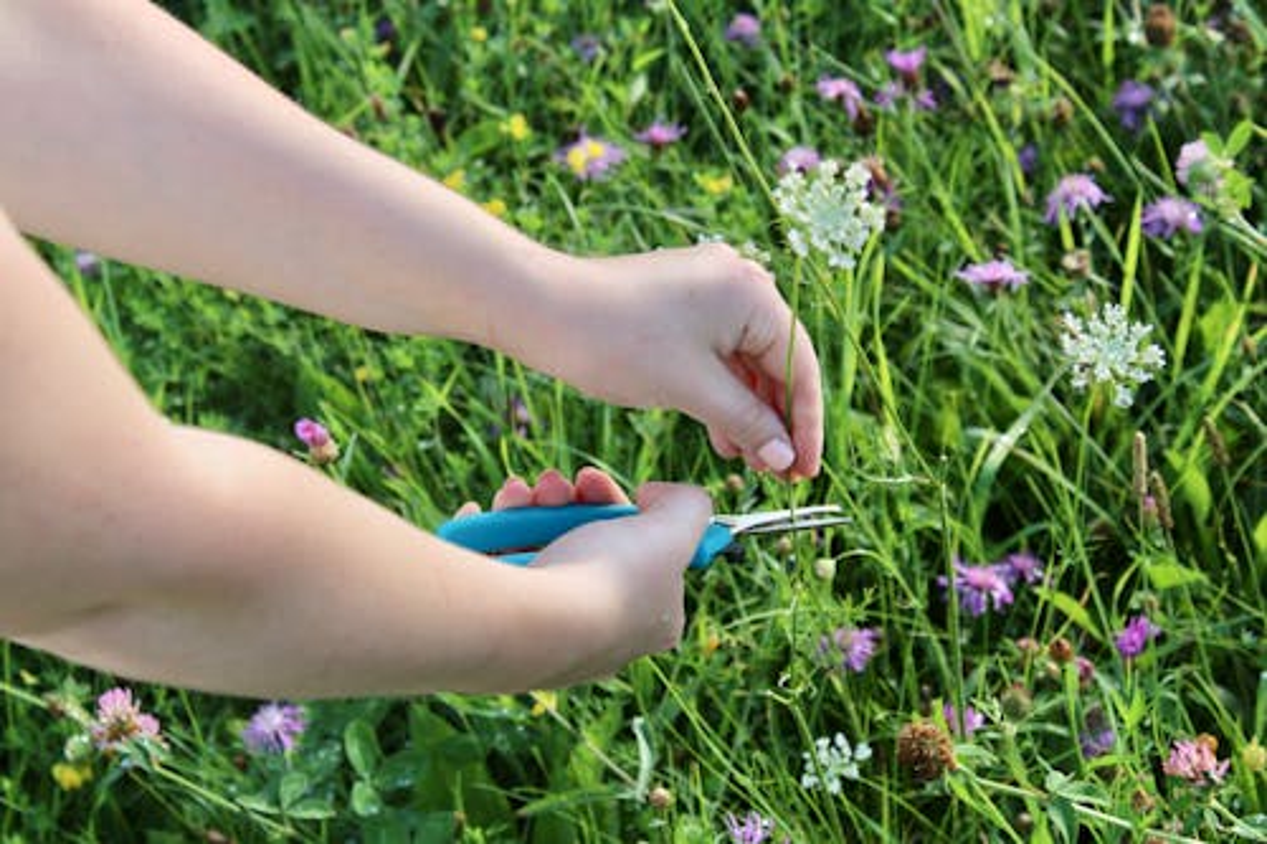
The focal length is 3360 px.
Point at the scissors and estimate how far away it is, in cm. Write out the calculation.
Position in the image: (558, 520)
Endpoints: (437, 530), (847, 520)
Size in pixels = √((847 - 437)² + (530 - 520)²) = 410 px
Real size ≈ 15.9 cm
Distance = focal length × real size / size in pixels = 3360 × 15.9 / 410 = 130.3 cm
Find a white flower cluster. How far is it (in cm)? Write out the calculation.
Position in the image: (829, 211)
Endpoints: (786, 173), (865, 244)
Size in pixels = √((865 - 786)² + (244 - 173)²) = 106 px
Real size ≈ 4.0 cm
Distance = focal length × real size / size in pixels = 3360 × 4.0 / 106 = 126.8 cm
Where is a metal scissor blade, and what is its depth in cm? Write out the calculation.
Position in the image: (784, 520)
Endpoints: (718, 523), (847, 518)
Size in pixels = √((847 - 718)² + (523 - 518)²) = 129 px
Real size ≈ 5.4 cm
Distance = focal length × real size / size in pixels = 3360 × 5.4 / 129 = 140.7 cm
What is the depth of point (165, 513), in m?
1.024
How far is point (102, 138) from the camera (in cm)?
128.2
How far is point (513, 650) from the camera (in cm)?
112.6
